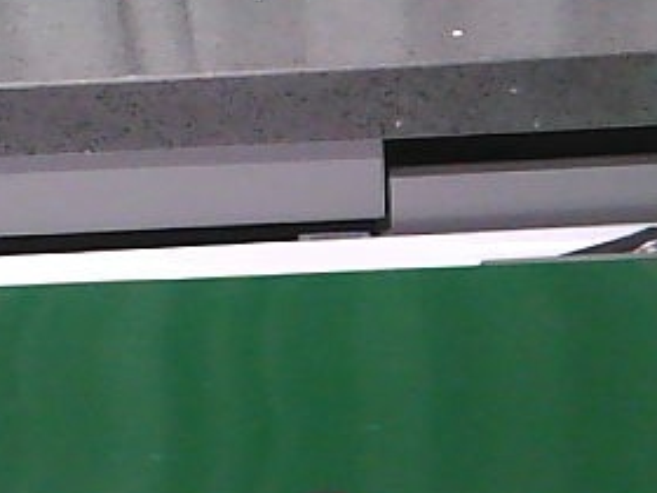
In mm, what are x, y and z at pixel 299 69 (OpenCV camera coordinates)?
(-15, -88, 574)

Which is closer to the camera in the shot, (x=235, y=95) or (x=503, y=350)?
(x=503, y=350)

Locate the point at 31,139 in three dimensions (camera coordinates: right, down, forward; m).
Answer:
(-0.151, -0.054, 0.585)

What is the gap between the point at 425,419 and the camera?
339 mm

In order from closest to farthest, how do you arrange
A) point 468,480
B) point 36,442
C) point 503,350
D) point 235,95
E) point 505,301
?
point 468,480 → point 36,442 → point 503,350 → point 505,301 → point 235,95

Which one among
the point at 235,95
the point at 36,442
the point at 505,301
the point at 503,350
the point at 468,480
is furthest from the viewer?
the point at 235,95

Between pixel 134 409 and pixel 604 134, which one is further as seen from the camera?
pixel 604 134

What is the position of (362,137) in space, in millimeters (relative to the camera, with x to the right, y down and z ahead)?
(17, -55, 585)

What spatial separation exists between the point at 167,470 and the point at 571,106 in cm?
33.0

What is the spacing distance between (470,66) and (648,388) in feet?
0.842

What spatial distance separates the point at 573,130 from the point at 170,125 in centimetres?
21.0

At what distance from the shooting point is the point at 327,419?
0.342 metres

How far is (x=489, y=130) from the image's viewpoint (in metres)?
0.582

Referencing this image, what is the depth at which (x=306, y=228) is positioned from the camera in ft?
2.064

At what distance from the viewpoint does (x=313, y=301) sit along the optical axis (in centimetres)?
40.7

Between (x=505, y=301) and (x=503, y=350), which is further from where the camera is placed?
(x=505, y=301)

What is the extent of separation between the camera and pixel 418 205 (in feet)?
2.044

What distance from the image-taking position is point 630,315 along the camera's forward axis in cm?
38.7

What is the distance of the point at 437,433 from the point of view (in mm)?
332

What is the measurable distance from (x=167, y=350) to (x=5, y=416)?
0.057m

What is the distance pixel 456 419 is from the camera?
1.109ft

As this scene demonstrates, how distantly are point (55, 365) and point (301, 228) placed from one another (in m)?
0.267

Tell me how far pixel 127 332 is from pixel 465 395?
12.0 centimetres
